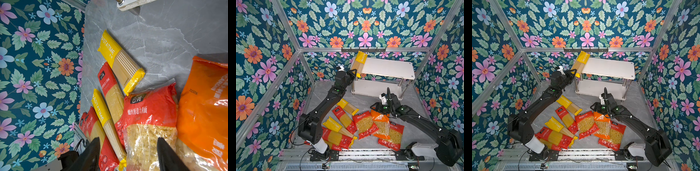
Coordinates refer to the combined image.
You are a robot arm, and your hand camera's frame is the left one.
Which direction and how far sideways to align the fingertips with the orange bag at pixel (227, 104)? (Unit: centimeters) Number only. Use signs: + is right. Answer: +13.2
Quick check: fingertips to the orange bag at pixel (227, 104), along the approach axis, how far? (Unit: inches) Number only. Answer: 1.7
